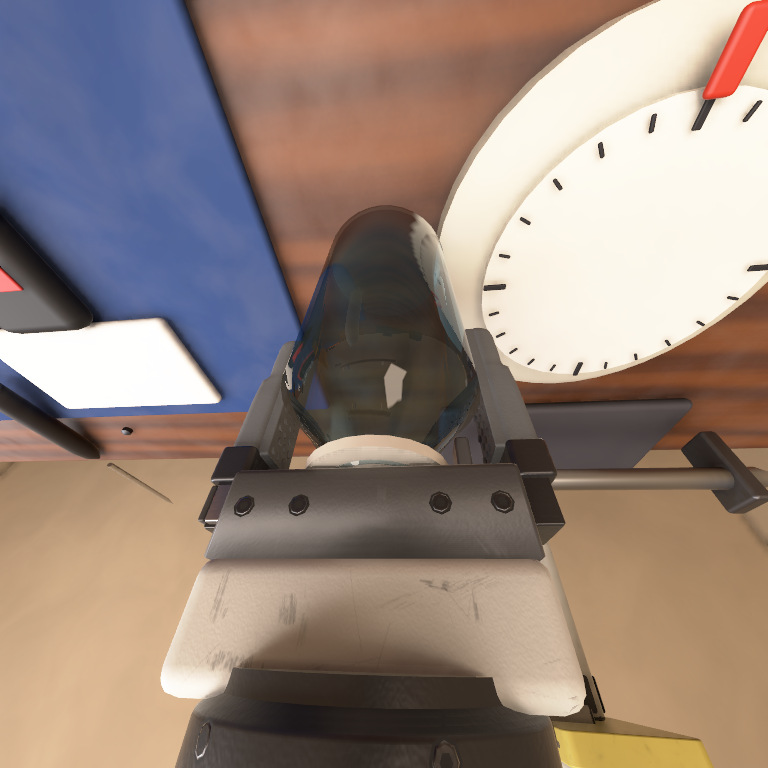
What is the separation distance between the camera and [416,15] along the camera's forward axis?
0.117 metres

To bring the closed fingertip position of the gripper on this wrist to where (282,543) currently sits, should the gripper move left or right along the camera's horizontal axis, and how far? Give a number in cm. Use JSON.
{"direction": "left", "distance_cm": 2.1}

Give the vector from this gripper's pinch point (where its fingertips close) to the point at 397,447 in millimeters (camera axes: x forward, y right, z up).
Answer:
(-63, 3, -30)

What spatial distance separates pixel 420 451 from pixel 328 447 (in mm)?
22

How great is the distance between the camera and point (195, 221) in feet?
0.550

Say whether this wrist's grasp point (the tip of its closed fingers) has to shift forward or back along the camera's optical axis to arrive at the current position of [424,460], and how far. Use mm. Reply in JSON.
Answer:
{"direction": "back", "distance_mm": 59}

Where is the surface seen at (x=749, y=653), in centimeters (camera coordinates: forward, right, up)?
(99.3, 123.2, -90.8)

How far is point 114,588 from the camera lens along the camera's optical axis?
1334 millimetres

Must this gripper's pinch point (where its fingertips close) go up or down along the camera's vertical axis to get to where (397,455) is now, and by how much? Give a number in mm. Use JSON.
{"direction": "down", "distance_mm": 32}

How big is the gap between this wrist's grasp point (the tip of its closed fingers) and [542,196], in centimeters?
10.0

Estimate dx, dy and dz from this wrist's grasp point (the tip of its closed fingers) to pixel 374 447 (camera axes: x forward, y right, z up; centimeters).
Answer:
(-6.3, -0.2, -3.0)

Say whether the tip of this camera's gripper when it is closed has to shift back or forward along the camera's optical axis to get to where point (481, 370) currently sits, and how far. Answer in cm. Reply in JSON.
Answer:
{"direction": "back", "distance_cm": 2.6}

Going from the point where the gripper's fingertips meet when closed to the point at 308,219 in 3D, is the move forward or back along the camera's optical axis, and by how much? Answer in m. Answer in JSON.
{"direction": "forward", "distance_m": 0.042}

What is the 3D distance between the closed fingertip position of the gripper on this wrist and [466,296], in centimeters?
7.9

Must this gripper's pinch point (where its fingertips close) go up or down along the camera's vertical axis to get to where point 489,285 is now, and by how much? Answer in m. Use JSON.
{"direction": "up", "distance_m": 0.039}

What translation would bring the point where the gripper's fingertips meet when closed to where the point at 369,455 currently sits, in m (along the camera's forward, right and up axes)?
(-0.060, -0.004, -0.032)

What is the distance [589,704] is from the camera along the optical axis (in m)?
0.479

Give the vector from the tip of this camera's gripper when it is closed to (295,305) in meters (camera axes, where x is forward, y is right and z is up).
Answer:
(0.084, -0.064, 0.042)
